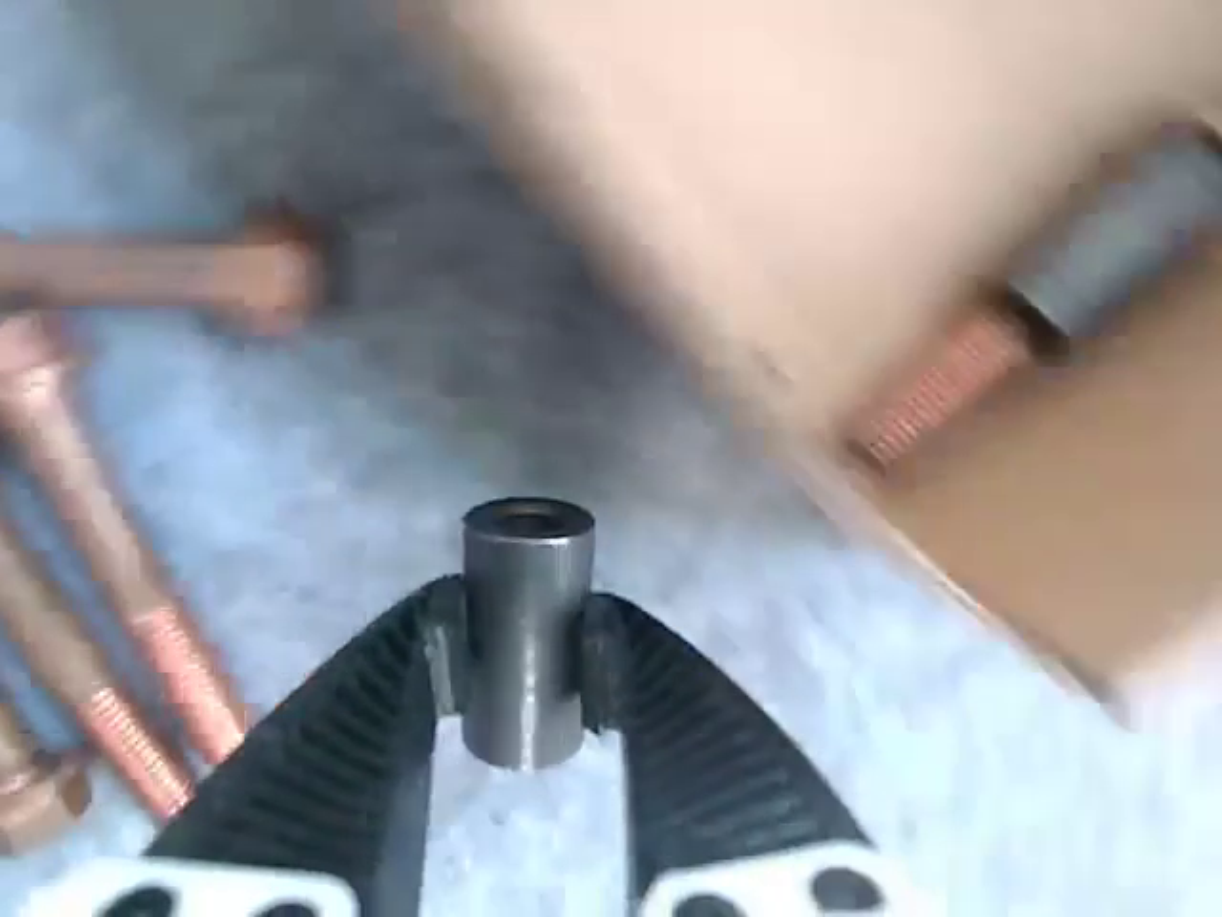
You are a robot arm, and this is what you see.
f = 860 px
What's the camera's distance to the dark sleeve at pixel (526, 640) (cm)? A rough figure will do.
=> About 11 centimeters.
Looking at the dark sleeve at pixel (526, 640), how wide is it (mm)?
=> Around 15 millimeters, I'd say.
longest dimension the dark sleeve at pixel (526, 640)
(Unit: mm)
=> Best guess, 37 millimeters.
